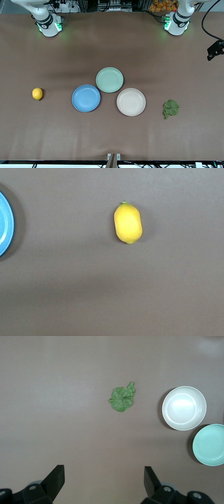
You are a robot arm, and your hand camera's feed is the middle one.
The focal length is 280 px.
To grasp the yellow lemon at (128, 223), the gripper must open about 2.3 in.
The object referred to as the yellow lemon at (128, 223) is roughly 3.7 in long.
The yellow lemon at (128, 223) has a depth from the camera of 22.7 in.
